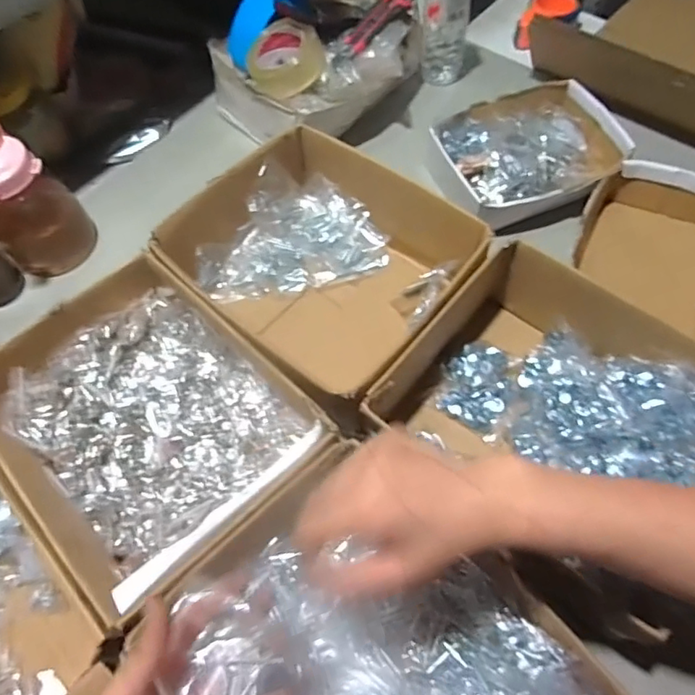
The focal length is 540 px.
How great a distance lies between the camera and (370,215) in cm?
72.1

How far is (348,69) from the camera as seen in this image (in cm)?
81.1

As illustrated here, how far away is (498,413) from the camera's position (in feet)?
2.027

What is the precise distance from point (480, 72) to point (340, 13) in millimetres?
255

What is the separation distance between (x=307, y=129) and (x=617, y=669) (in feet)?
2.230

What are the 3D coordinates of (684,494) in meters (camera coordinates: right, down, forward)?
(0.214, 0.094, 0.344)

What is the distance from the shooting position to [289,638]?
467 millimetres

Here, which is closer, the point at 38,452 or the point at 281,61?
the point at 38,452

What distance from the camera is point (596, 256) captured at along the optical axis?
801mm

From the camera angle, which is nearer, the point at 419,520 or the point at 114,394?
the point at 419,520

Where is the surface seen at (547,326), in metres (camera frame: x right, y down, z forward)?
(0.240, -0.026, 0.649)

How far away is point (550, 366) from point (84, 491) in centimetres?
51.9

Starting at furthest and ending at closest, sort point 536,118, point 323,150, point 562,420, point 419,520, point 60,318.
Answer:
point 536,118, point 323,150, point 60,318, point 562,420, point 419,520

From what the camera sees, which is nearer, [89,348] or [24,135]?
[89,348]

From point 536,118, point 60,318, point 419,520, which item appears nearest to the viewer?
point 419,520

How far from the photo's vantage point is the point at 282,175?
70.5cm

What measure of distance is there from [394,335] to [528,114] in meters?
0.402

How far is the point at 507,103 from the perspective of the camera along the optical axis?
0.788m

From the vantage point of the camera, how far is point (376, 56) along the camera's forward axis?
2.642 ft

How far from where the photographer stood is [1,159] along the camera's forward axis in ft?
2.120

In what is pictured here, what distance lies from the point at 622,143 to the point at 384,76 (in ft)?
1.146

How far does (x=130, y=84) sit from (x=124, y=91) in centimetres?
1.7

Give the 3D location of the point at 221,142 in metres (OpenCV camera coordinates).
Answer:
(-0.209, -0.341, 0.900)
